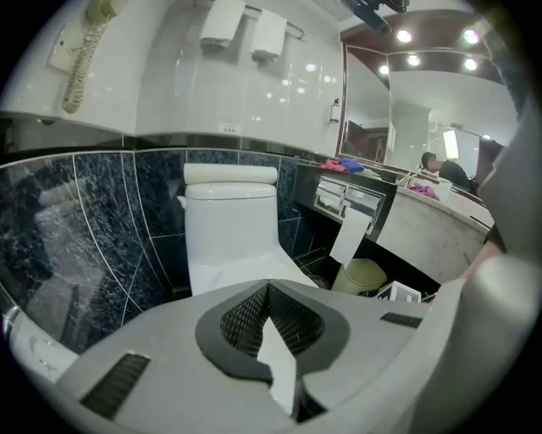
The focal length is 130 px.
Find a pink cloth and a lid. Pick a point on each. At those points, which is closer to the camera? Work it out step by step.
Pink cloth: at (332, 164), depth ≈ 69.0 cm
Lid: at (213, 190), depth ≈ 40.2 cm
Depths: 40.2 < 69.0
Answer: lid
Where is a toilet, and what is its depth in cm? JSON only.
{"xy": [230, 217], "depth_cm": 44.2}
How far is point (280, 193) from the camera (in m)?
0.756
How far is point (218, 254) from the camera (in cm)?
46.7
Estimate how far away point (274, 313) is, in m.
0.094
